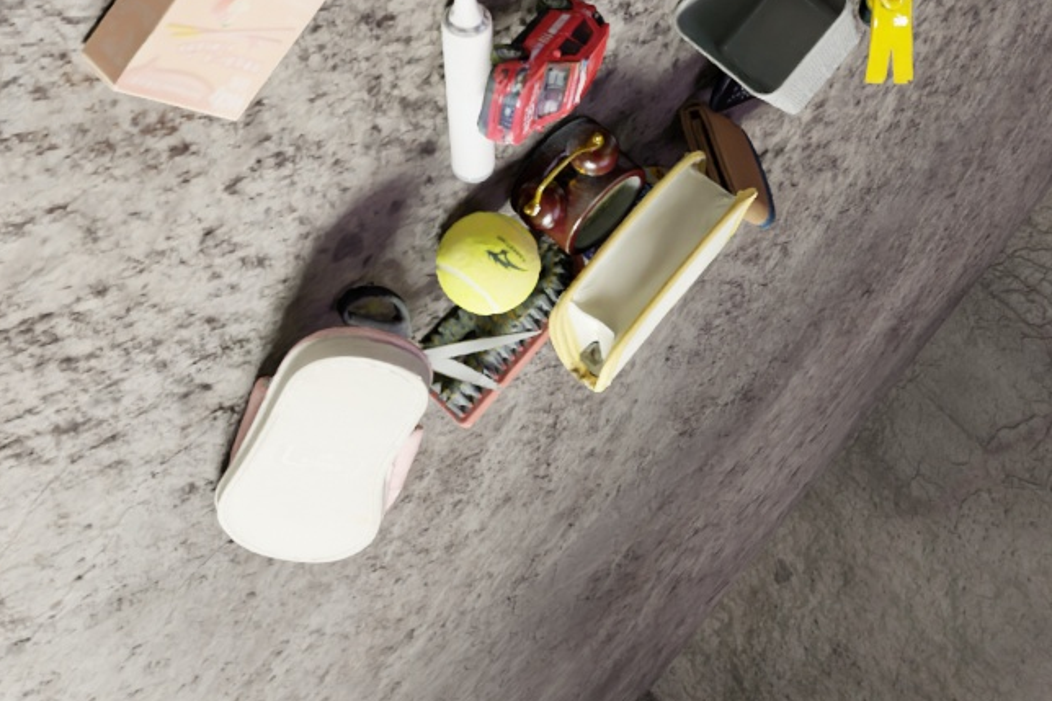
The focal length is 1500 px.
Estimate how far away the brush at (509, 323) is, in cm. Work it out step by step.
Edges: (568, 256), (432, 397)
Physical span parallel to the image plane ≈ 13.9 cm
Span in the image = sqrt((568 - 432)^2 + (397 - 256)^2) = 196 px
Distance = focal length * physical span / span in the image = 1500 * 13.9 / 196 = 106.4 cm
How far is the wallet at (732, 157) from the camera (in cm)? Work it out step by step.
Edges: (686, 103), (771, 223)
Physical span parallel to the image plane ≈ 11.2 cm
Span in the image = sqrt((771 - 686)^2 + (223 - 103)^2) = 147 px
Distance = focal length * physical span / span in the image = 1500 * 11.2 / 147 = 114.3 cm
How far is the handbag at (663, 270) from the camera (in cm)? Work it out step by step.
Edges: (716, 183), (563, 366)
Physical span parallel to the image plane ≈ 16.8 cm
Span in the image = sqrt((716 - 563)^2 + (366 - 183)^2) = 239 px
Distance = focal length * physical span / span in the image = 1500 * 16.8 / 239 = 105.4 cm
